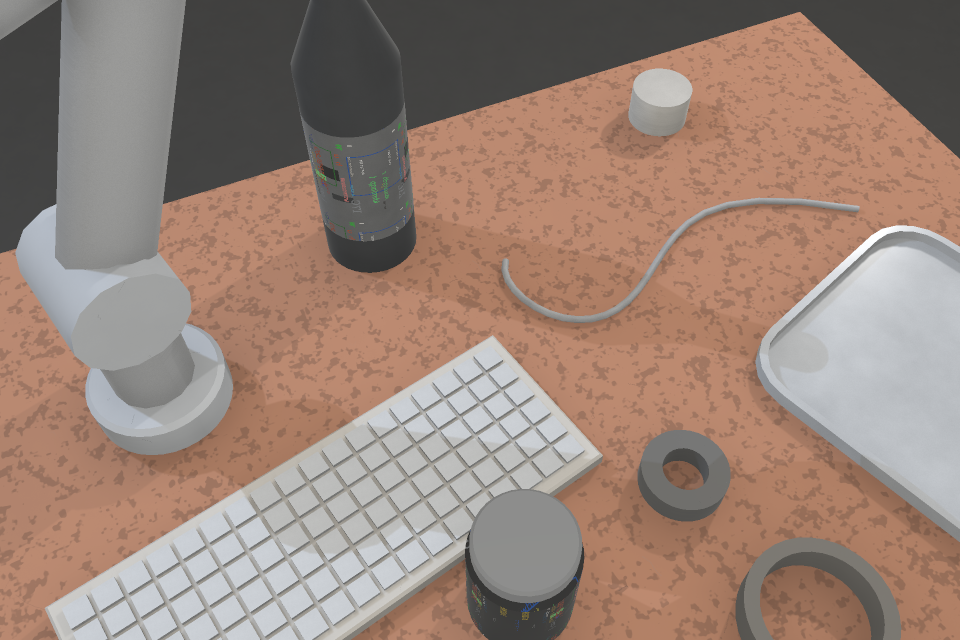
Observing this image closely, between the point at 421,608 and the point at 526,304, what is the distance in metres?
0.257

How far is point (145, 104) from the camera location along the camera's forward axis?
0.469 m

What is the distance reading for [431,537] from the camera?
59.8 centimetres

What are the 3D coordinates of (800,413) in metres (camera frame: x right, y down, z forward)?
(0.236, 0.069, 0.664)

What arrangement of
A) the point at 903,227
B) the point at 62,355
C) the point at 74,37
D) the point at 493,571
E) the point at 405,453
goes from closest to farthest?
the point at 74,37
the point at 493,571
the point at 405,453
the point at 62,355
the point at 903,227

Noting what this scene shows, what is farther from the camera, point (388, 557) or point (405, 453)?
point (405, 453)

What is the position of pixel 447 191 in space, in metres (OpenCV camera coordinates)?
(-0.029, -0.115, 0.808)

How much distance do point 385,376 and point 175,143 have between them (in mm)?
1402

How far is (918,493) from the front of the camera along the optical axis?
2.037ft

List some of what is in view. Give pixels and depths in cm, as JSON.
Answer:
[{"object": "cylinder", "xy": [659, 102], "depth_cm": 82.5}, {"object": "jar", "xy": [523, 566], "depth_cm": 50.0}]

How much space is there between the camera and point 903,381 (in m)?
0.685

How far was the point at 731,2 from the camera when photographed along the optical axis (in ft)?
7.187

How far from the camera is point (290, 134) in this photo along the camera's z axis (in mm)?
1919

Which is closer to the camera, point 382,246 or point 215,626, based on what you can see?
point 215,626

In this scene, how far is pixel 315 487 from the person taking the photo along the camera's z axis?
2.032ft

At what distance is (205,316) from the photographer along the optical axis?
0.727m

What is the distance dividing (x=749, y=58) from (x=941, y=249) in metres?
0.284

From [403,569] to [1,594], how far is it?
0.871 ft
